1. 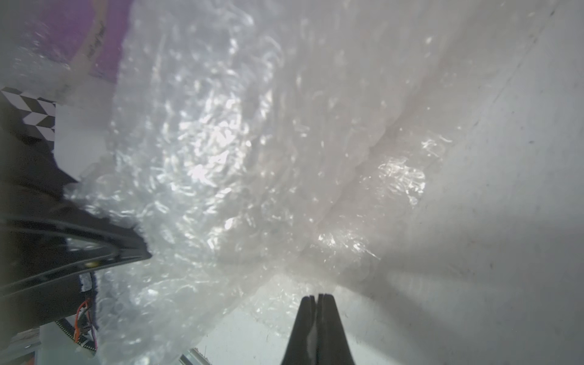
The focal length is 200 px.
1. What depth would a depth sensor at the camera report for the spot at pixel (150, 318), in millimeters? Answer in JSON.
{"estimate_mm": 110}
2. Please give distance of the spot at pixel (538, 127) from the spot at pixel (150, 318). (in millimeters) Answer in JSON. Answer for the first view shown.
{"estimate_mm": 192}
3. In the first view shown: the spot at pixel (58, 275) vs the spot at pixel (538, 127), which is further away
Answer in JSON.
{"estimate": "spot at pixel (58, 275)"}
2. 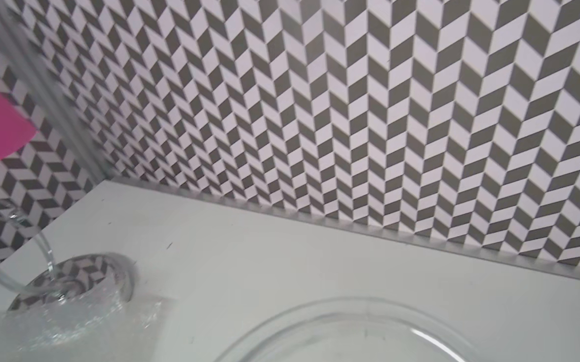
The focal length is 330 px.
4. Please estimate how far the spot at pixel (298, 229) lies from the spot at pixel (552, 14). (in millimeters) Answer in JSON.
{"estimate_mm": 368}
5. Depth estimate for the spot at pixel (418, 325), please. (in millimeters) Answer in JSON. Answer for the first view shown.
{"estimate_mm": 94}
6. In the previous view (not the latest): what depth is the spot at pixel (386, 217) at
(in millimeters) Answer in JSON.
{"estimate_mm": 101}
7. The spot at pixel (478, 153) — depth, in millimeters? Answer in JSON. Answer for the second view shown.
{"estimate_mm": 375}
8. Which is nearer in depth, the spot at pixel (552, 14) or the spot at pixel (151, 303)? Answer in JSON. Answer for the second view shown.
{"estimate": "spot at pixel (552, 14)"}
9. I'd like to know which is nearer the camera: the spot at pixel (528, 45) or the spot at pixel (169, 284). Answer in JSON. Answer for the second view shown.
{"estimate": "spot at pixel (528, 45)"}
